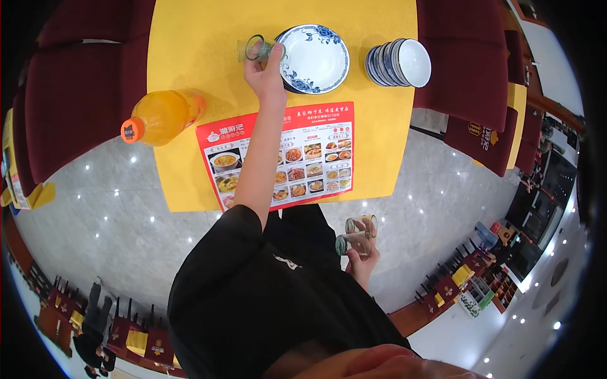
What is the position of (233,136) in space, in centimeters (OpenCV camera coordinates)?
(-15.8, -12.1, 46.3)

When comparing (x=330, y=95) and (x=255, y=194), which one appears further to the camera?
(x=330, y=95)

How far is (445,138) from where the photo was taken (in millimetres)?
999

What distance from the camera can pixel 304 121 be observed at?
1.595ft

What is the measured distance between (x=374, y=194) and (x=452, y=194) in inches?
81.76

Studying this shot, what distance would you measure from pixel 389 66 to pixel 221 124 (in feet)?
1.369

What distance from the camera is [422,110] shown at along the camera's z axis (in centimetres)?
127.4

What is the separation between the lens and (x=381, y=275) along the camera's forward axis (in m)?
2.278

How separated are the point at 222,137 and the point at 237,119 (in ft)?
0.197

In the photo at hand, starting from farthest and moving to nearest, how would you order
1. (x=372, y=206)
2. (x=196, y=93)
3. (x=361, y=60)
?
(x=372, y=206), (x=361, y=60), (x=196, y=93)

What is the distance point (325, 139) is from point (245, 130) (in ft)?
0.704

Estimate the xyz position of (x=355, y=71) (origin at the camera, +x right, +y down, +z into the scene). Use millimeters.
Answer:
(160, -303, 442)

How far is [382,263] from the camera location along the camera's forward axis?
2.119m

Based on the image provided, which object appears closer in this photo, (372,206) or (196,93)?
(196,93)

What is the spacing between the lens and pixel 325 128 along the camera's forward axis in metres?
0.506

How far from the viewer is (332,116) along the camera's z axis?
494 mm

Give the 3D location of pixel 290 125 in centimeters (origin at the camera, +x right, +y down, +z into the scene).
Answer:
(-1.4, -15.0, 48.2)

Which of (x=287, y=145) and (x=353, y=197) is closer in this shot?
(x=287, y=145)

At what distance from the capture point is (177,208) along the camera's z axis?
0.513m

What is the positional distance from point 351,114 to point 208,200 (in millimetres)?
472

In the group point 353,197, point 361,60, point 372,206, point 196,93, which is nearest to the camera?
point 196,93

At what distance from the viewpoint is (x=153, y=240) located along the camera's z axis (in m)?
1.231

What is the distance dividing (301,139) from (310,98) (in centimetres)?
11.1
